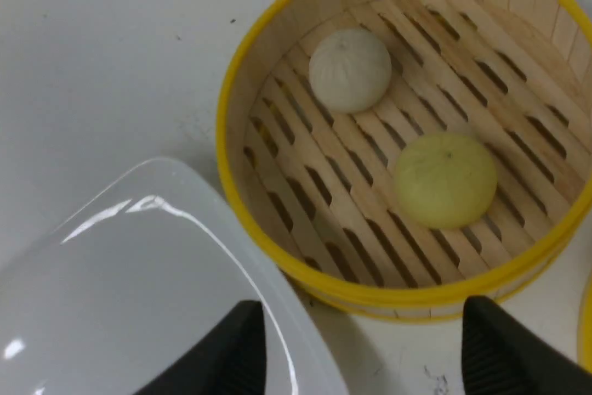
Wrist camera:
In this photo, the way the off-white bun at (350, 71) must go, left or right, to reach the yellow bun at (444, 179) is right.
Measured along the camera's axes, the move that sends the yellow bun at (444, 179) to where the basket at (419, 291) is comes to 1.7 centimetres to the left, 5.4 centimetres down and 2.6 centimetres back.
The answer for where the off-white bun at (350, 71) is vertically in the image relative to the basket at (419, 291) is up.
